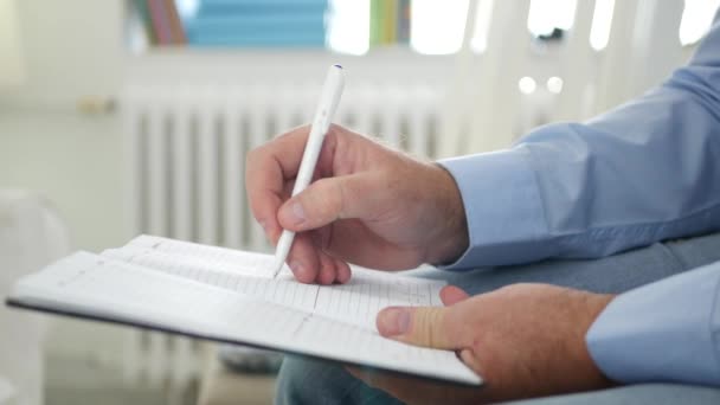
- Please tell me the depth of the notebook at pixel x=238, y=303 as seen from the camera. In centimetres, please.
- 64.8 centimetres.
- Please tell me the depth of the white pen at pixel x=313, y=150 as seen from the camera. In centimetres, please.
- 76.4 centimetres.
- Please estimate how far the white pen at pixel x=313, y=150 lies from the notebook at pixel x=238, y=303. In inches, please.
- 5.7 inches.
